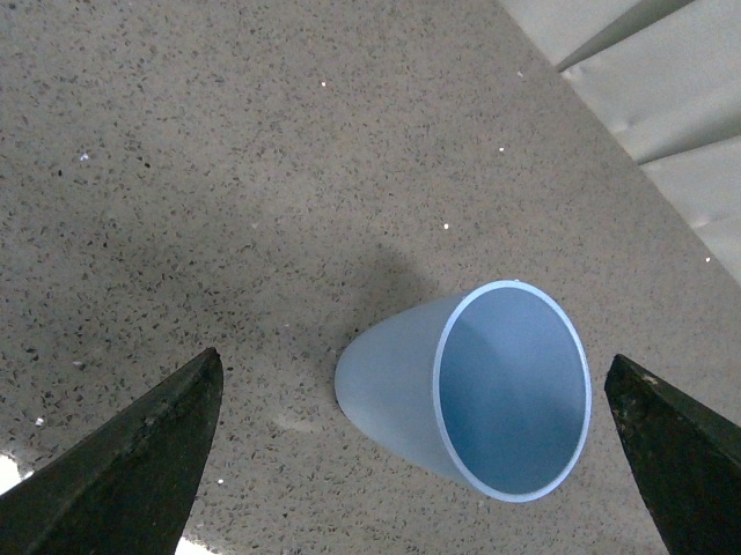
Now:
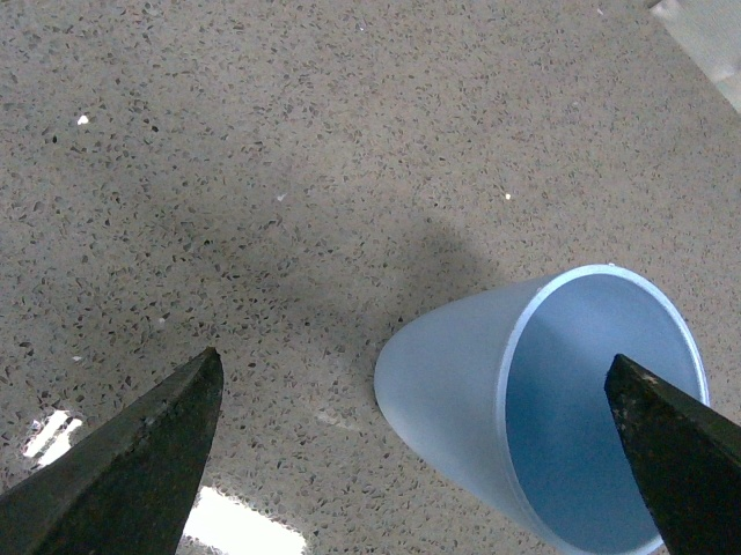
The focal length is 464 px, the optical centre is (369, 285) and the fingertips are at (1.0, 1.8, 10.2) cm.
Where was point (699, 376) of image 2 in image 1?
[585, 376]
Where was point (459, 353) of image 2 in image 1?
[404, 353]
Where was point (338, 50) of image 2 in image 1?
[304, 101]
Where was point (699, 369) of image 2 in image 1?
[587, 370]
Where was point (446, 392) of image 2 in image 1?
[393, 387]
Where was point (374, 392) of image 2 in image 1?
[334, 392]
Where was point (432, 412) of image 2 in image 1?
[383, 404]
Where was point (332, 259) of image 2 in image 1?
[299, 278]
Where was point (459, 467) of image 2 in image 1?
[407, 442]
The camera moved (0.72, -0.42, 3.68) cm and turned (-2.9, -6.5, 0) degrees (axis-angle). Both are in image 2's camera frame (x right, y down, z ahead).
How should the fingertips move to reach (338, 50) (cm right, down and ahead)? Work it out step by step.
Same point in image 1: (304, 101)
Lens distortion: small
Without the rotation = (304, 101) rotated by (2.9, 6.5, 0) degrees = (356, 75)
Disparity in y = 75 - 50 = 25 px
Pixels from centre = 75 - 285 = -210 px
Depth = (focal length * move down - pixels from centre * move ahead) / disparity = (464 * (-0.42) - (-210) * 3.68) / 25 = (-194.88 - (-772.8)) / 25 = 577.92 / 25 = 23.1 cm
Right of the camera = (x - centre x) * depth / focal length = (338 - 369) * 23.1 / 464 = -1.5 cm
Down from the camera = (y - centre y) * depth / focal length = (50 - 285) * 23.1 / 464 = -11.7 cm
Offset = (right, down, depth) - fingertips = (-1.5, -11.7, 23.1) - (1.0, 1.8, 10.2) = (-2.5, -13.5, 12.9) cm
If I closed now, would that point be between the fingertips? no
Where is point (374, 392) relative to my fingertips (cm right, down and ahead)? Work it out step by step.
Same point in image 1: (334, 392)
Lens distortion: small
Without the rotation = (334, 392) rotated by (2.9, 6.5, 0) degrees = (387, 367)
Disparity in y = 367 - 392 = -25 px
Pixels from centre = 367 - 285 = 82 px
Depth = (focal length * move down - pixels from centre * move ahead) / disparity = (464 * (-0.42) - 82 * 3.68) / (-25) = (-194.88 - 301.76) / (-25) = -496.64 / (-25) = 19.9 cm
Right of the camera = (x - centre x) * depth / focal length = (374 - 369) * 19.9 / 464 = 0.2 cm
Down from the camera = (y - centre y) * depth / focal length = (392 - 285) * 19.9 / 464 = 4.6 cm
Offset = (right, down, depth) - fingertips = (0.2, 4.6, 19.9) - (1.0, 1.8, 10.2) = (-0.8, 2.8, 9.7) cm
If I closed now, would that point be between the fingertips? no
